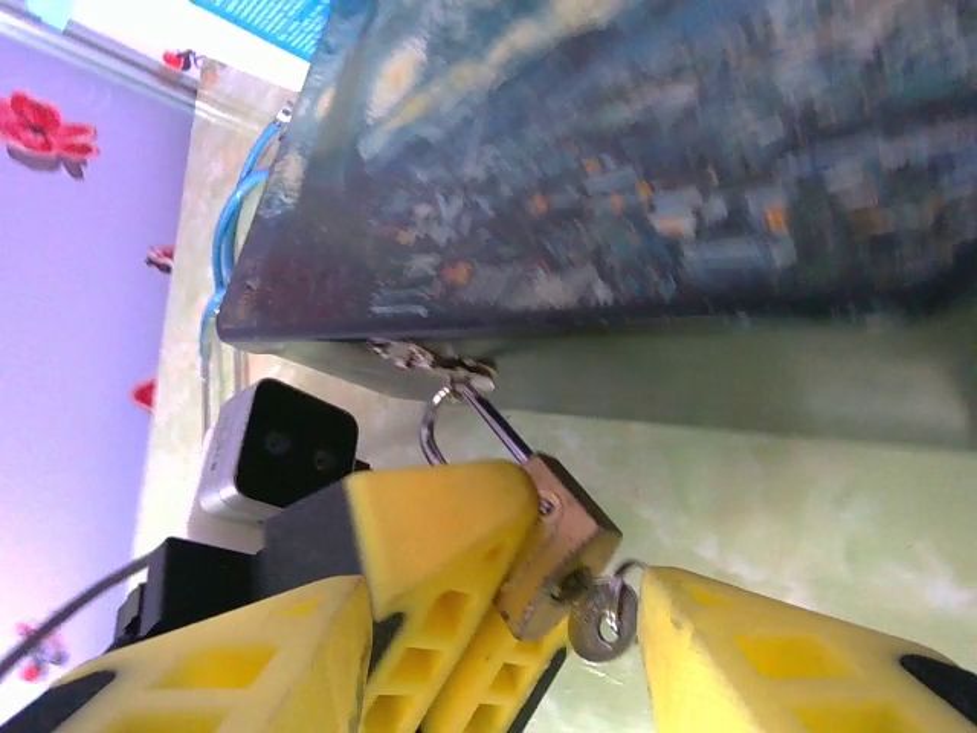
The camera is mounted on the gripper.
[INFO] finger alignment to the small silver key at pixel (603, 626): Right 1.9 centimetres, down 1.8 centimetres
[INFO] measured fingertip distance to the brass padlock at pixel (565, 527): 2.8 centimetres
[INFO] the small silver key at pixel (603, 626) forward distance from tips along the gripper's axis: 1.1 centimetres
